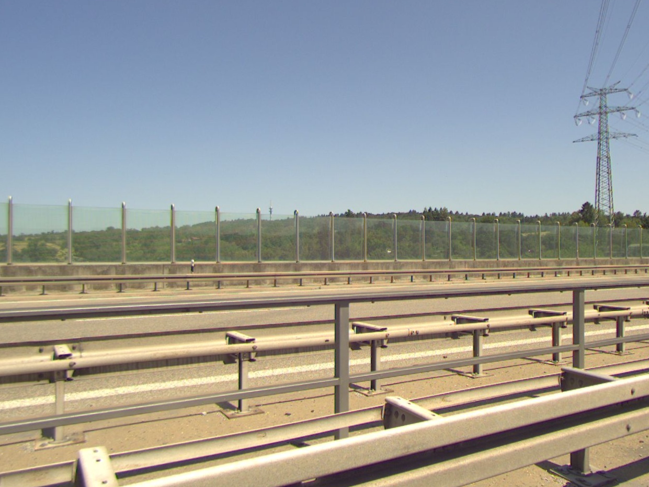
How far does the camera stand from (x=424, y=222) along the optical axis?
2960 cm

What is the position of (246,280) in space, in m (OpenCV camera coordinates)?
(-3.67, 1.66, 24.49)

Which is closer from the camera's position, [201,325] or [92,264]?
[201,325]

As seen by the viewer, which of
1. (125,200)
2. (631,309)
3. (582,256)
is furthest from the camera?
(582,256)

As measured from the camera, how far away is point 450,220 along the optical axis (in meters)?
30.6

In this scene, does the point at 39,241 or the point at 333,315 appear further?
the point at 39,241

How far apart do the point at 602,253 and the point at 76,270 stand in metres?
34.9

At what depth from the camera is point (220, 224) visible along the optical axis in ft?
78.8

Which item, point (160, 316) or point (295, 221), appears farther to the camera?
point (295, 221)

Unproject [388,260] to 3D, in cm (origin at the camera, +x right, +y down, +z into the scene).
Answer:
(356, 89, 2834)

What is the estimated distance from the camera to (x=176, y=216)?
23.1 m

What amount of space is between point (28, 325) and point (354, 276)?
1809 centimetres

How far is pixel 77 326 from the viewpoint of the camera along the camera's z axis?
34.2 ft

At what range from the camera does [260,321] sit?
11.2m

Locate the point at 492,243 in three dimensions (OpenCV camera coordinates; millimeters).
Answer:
(10895, 11, 32815)

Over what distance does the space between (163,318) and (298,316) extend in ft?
9.82

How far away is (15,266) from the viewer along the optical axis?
2030 centimetres

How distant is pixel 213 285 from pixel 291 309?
31.6 feet

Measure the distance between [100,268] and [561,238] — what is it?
29501mm

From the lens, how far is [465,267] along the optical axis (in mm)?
29471

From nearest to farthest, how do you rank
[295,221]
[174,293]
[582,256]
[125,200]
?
[174,293] < [125,200] < [295,221] < [582,256]

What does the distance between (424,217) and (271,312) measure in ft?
60.5

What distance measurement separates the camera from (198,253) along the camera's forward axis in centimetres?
2348
